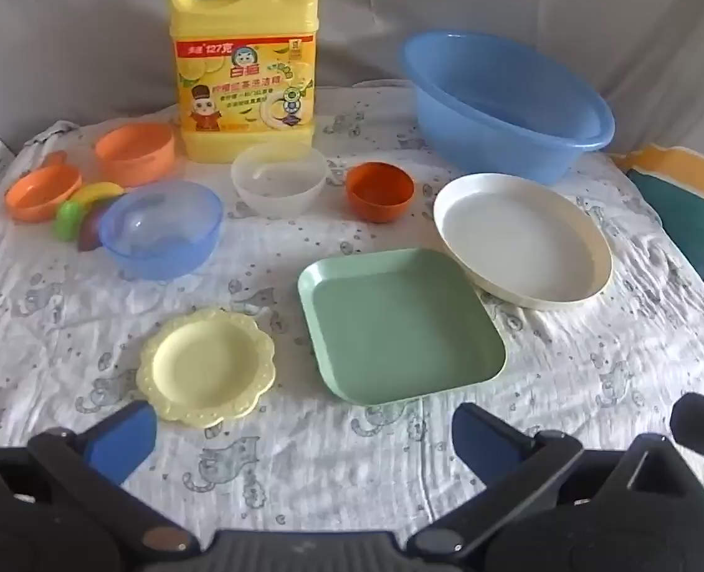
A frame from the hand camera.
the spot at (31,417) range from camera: 26.5 cm
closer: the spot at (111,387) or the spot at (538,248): the spot at (111,387)
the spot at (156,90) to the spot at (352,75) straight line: 27.6 cm
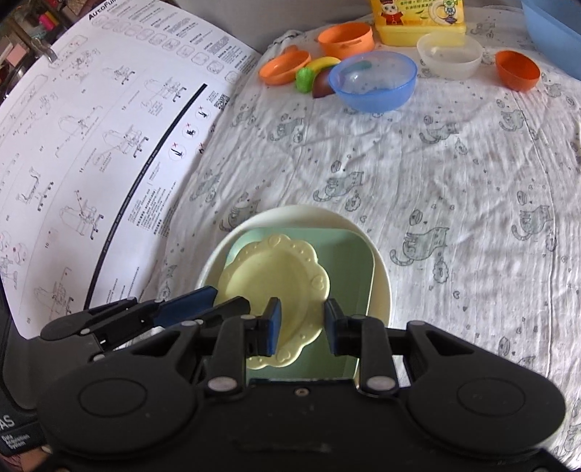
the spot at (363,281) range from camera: 20.3 cm
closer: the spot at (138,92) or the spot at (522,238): the spot at (522,238)
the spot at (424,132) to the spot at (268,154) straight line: 19.1 cm
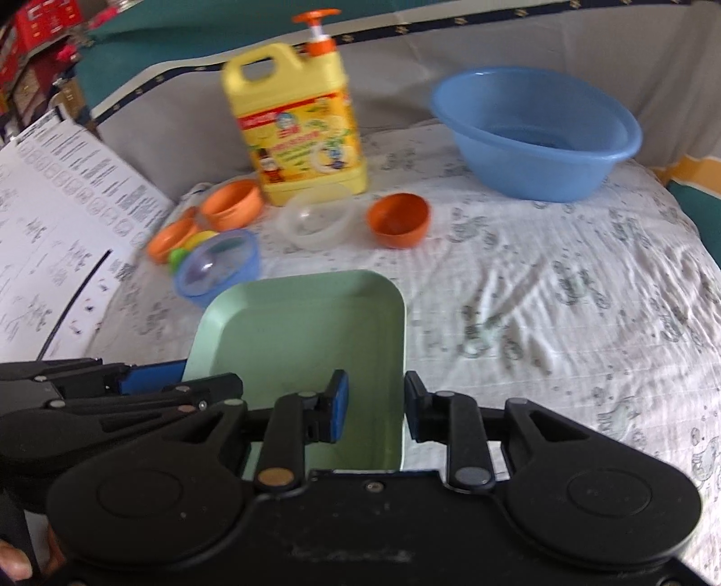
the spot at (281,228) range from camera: 36.8 cm
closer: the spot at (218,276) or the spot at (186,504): the spot at (186,504)
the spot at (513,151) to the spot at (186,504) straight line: 34.3 cm
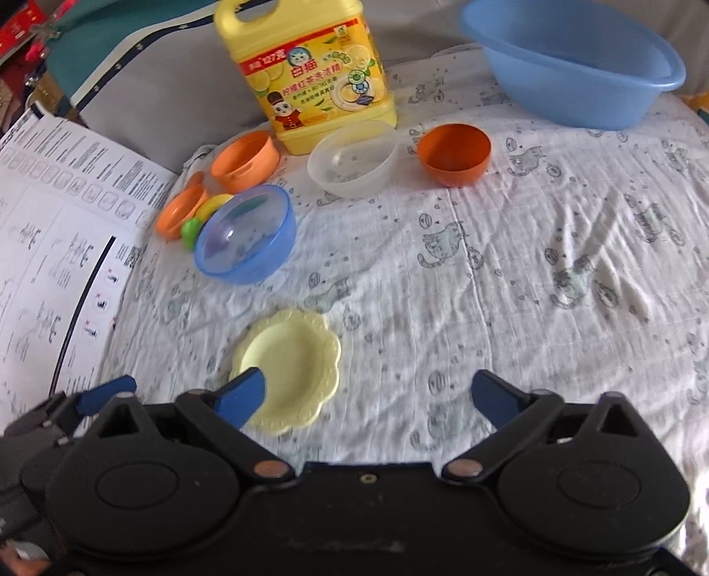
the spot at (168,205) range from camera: 42.1 cm
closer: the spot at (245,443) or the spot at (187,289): the spot at (245,443)
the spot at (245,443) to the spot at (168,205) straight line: 48.0 cm
